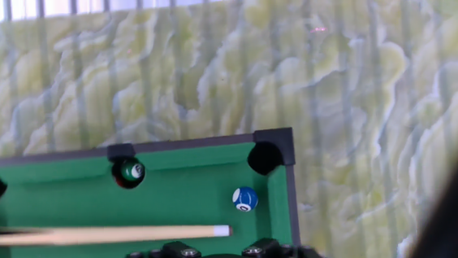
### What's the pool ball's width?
1.0 inches, roughly.

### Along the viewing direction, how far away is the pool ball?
About 14.5 inches from the camera.

